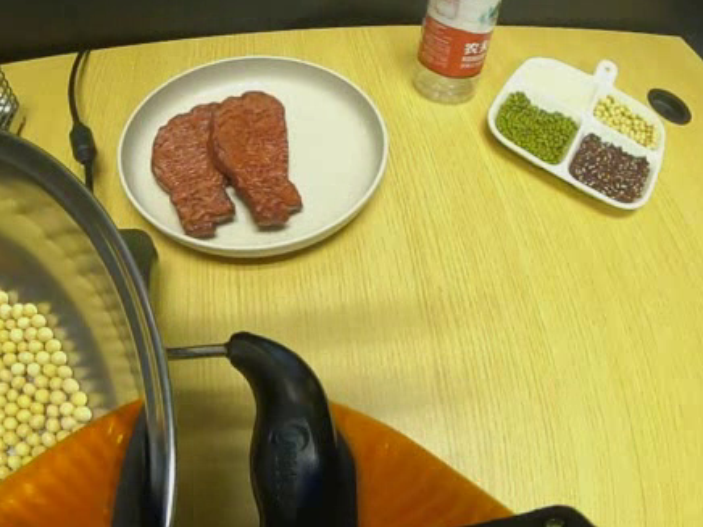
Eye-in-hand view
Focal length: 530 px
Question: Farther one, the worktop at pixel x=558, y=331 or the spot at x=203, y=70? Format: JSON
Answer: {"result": "spot at x=203, y=70"}

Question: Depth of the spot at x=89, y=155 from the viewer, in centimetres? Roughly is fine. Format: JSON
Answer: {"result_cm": 35}

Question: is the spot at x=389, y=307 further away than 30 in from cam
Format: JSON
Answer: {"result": false}

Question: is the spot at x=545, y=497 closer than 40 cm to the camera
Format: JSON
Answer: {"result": true}

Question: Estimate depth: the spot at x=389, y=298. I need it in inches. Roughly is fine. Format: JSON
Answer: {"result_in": 14}

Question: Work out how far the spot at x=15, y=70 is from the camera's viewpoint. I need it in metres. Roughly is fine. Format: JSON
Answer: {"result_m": 0.43}

